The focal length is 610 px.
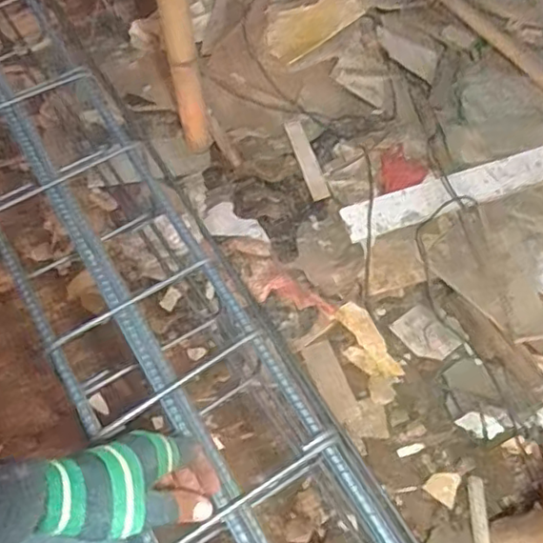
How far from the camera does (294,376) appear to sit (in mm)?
1480

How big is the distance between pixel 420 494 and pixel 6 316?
1.065 meters

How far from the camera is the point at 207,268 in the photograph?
157.9cm

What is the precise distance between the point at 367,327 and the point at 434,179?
17.11 inches

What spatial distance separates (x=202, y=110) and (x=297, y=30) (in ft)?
1.245

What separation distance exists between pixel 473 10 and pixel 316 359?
1264 millimetres

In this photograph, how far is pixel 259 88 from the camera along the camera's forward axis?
175.4cm

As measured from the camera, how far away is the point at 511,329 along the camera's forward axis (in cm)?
146.8

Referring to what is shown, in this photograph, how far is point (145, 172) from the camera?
1.798 m

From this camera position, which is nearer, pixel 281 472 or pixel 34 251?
pixel 281 472

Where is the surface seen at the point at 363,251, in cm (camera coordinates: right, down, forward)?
(23.2, -5.0, 153.0)

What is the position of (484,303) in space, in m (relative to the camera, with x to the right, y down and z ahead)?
(0.530, 0.079, 1.511)

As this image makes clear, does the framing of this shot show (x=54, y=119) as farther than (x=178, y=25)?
Yes

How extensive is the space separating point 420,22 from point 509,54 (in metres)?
0.295

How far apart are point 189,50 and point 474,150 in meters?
0.801

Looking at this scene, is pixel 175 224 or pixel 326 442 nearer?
pixel 326 442

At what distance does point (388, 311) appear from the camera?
5.050 feet

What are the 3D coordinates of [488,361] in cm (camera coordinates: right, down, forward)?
(52.2, 21.6, 146.6)

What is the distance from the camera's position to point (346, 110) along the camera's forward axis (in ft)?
5.496

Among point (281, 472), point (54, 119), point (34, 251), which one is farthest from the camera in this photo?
point (54, 119)

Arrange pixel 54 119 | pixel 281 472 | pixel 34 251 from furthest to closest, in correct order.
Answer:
pixel 54 119
pixel 34 251
pixel 281 472

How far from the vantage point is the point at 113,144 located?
184.8cm

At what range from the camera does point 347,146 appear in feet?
5.349
